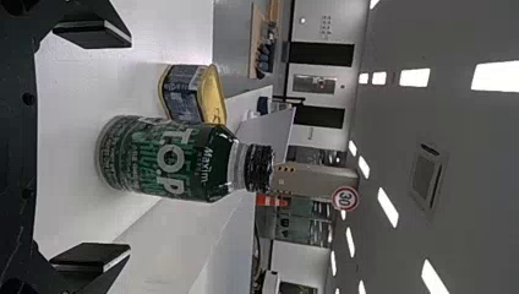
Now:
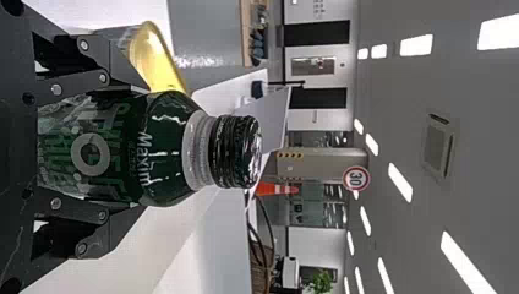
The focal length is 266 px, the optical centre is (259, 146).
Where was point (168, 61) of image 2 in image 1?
[217, 91]
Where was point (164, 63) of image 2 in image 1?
[215, 93]
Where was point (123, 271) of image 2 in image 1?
[182, 244]
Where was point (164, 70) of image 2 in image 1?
[214, 98]
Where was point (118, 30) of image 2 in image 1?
[190, 67]
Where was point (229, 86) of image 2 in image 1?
[238, 100]
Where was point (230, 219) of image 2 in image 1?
[242, 220]
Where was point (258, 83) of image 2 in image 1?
[264, 100]
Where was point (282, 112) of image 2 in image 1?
[286, 131]
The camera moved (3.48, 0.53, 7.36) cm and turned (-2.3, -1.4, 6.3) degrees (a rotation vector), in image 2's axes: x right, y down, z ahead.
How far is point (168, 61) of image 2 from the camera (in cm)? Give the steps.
In image 1: (217, 91)
Lens distortion: small
Without the rotation = (217, 91) rotated by (2.3, 1.4, -6.3) degrees = (217, 85)
Parallax in x = 217 - 168 = 49 px
Pixels from centre = 217 - 259 = -42 px
Depth = (focal length * move right - pixels from centre * move ahead) / parallax = (266 * 3.48 - (-42) * 7.36) / 49 = (925.68 - (-309.12)) / 49 = 1234.8 / 49 = 25.2 cm
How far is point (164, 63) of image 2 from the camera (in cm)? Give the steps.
In image 1: (215, 93)
Lens distortion: small
Without the rotation = (215, 93) rotated by (2.3, 1.4, -6.3) degrees = (215, 87)
Parallax in x = 215 - 164 = 51 px
Pixels from centre = 215 - 259 = -44 px
Depth = (focal length * move right - pixels from centre * move ahead) / parallax = (266 * 3.48 - (-44) * 7.36) / 51 = (925.68 - (-323.84)) / 51 = 1249.52 / 51 = 24.5 cm
